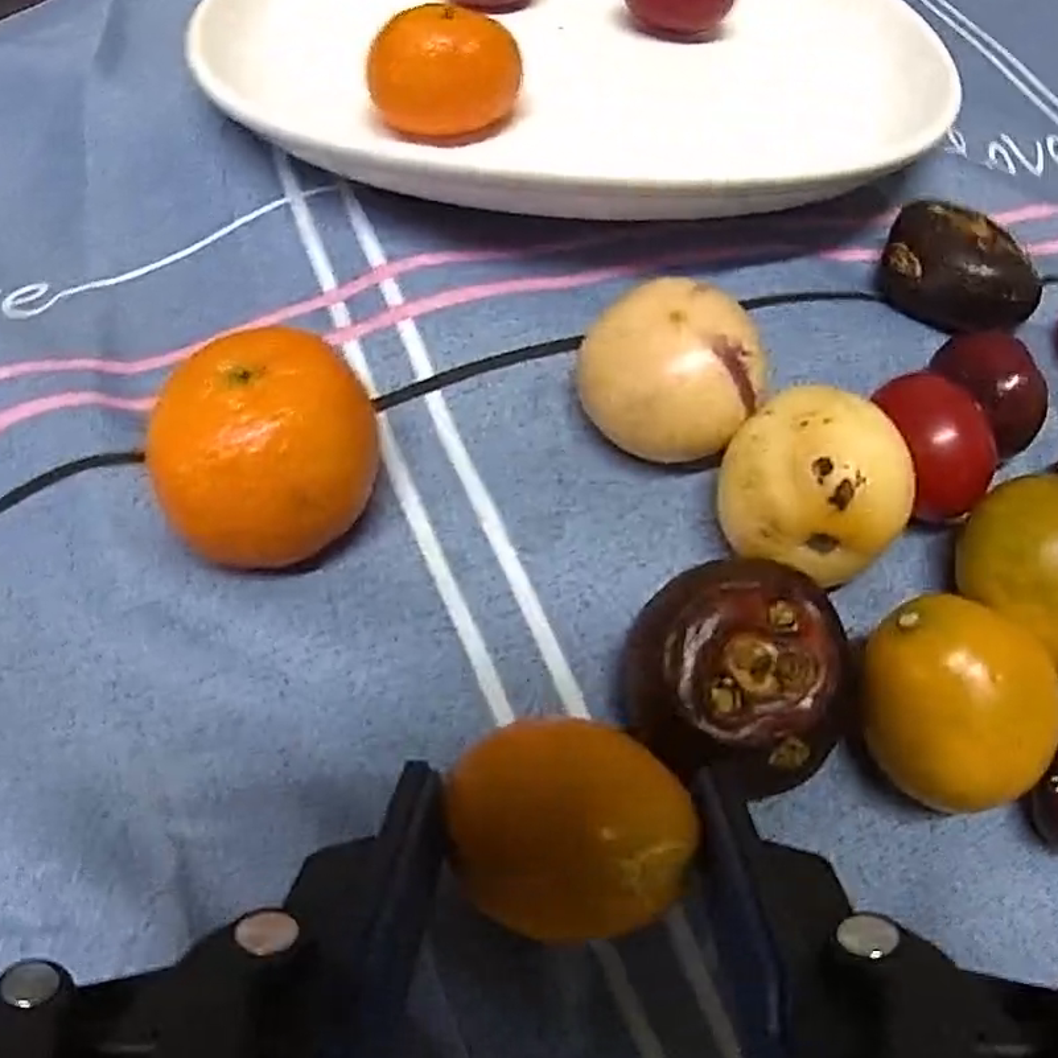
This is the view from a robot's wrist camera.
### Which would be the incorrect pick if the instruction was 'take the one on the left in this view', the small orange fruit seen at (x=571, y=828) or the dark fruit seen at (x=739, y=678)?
the dark fruit

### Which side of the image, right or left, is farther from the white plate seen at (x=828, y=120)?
left

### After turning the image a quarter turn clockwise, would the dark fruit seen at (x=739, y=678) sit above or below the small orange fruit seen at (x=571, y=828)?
below

